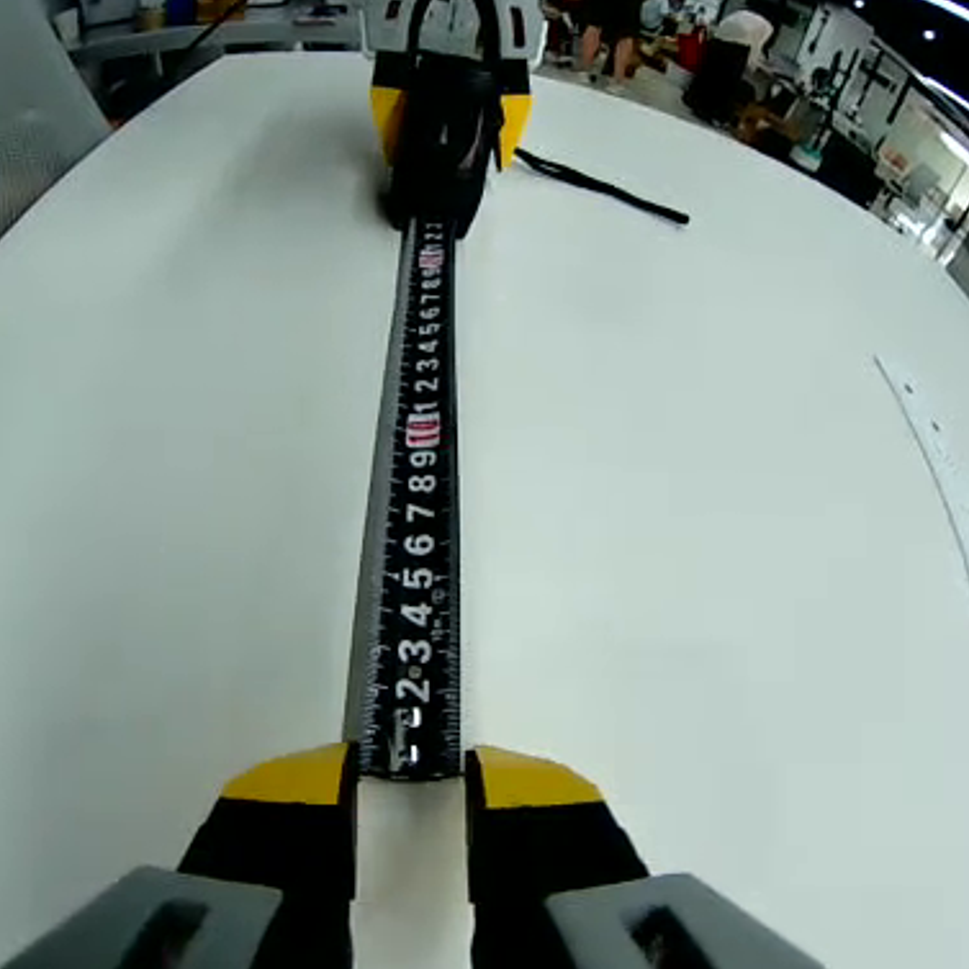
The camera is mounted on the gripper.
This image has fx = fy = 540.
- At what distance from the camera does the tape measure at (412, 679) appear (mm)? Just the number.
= 133
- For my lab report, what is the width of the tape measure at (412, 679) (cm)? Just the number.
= 2.6
